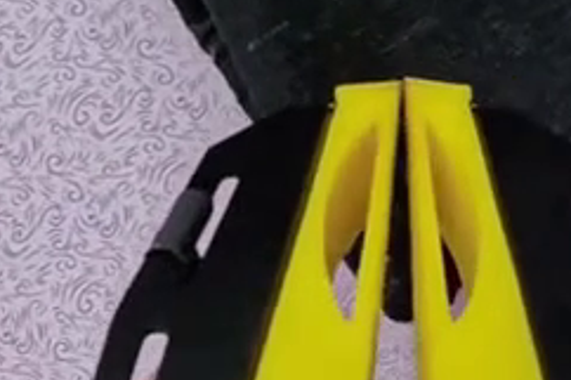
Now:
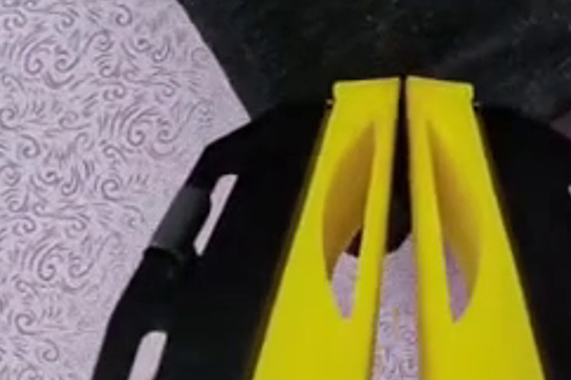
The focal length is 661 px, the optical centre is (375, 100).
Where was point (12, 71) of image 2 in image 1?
[61, 122]
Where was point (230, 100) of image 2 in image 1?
hidden
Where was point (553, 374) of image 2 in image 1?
on the gripper
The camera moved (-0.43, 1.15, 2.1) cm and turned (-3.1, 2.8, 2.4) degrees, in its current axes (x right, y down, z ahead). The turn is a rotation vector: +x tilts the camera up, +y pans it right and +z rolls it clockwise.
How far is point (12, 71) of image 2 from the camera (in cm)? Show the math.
Same point in image 1: (61, 122)
Lens distortion: too large to triangulate
Depth ~ 22.6 cm
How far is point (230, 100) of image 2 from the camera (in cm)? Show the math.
Same point in image 1: hidden, so can't triangulate
Depth ~ 25.2 cm
